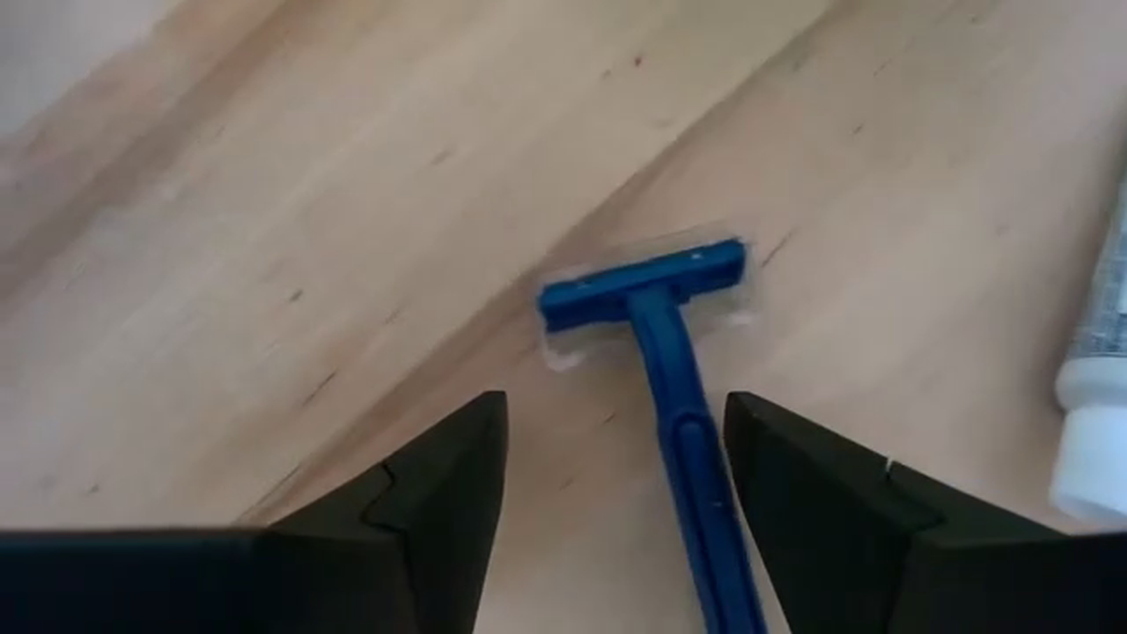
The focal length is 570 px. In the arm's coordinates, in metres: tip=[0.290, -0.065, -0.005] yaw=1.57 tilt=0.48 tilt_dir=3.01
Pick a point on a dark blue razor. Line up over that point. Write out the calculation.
Dark blue razor: at (636, 293)
Spot straight below the gripper: (615, 419)
Gap right in the picture ≈ 0.003 m
Gap up in the picture ≈ 0.024 m
Picture right, in the arm's axes = (cos(yaw), sin(yaw)) = (cos(1.57), sin(1.57)) = (0.001, 1.000)
Picture up, in the arm's axes = (-sin(yaw), cos(yaw)) = (-1.000, 0.001)
Move = gap right × picture right + gap up × picture up = 0.003 × (0.001, 1.000) + 0.024 × (-1.000, 0.001) = (-0.024, 0.003) m
New position = tip + move = (0.290, -0.065) + (-0.024, 0.003) = (0.266, -0.062) m
Distance to move = √((-0.024)² + 0.003²) = 0.024 m
Lined up already (within 0.02 m)? 0.024 ≥ 0.02, so no
